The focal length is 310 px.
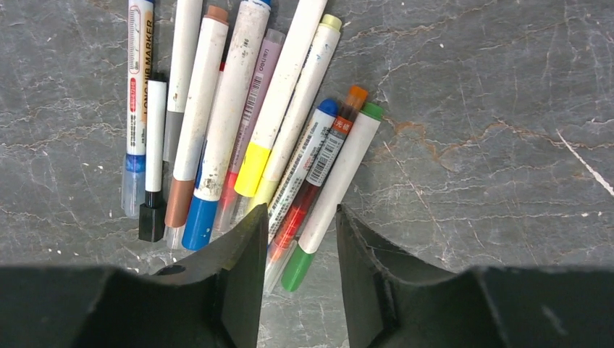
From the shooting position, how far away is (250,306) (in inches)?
4.29

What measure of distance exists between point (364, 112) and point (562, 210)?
123 millimetres

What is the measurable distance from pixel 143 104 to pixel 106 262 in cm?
12.1

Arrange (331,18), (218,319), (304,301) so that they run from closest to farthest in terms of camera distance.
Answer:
(218,319)
(331,18)
(304,301)

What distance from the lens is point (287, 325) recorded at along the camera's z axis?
0.212m

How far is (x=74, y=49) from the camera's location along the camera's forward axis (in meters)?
0.188

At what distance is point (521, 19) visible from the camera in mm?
154

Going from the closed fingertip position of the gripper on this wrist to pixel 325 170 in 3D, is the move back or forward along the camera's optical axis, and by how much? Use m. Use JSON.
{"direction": "forward", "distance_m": 0.026}

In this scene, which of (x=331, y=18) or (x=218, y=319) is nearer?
(x=218, y=319)

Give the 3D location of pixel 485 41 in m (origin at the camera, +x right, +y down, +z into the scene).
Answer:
(0.092, -0.068, 0.158)

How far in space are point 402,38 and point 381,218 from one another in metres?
0.100

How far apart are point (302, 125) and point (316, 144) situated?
14mm

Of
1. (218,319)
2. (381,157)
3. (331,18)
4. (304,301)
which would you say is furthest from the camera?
(304,301)

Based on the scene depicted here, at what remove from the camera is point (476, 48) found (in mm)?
160

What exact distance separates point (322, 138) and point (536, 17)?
4.76 inches

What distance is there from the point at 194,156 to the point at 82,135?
87mm

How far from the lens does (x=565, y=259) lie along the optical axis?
17.8 centimetres

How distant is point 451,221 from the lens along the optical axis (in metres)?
0.182

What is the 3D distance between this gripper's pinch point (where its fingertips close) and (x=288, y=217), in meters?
0.038

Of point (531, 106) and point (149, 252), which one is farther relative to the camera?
point (149, 252)

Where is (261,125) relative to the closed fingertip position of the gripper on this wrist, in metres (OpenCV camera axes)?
(-0.022, -0.043, 0.019)

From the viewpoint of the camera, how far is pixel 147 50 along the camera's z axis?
0.574 feet

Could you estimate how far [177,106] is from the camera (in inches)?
6.96

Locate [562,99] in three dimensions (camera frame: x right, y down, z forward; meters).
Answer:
(0.132, -0.039, 0.160)

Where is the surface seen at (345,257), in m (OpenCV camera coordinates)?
(0.016, 0.034, 0.130)

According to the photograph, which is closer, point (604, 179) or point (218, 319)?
point (218, 319)

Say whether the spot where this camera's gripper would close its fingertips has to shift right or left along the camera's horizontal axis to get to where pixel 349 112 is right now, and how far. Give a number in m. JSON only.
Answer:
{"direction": "right", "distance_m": 0.025}
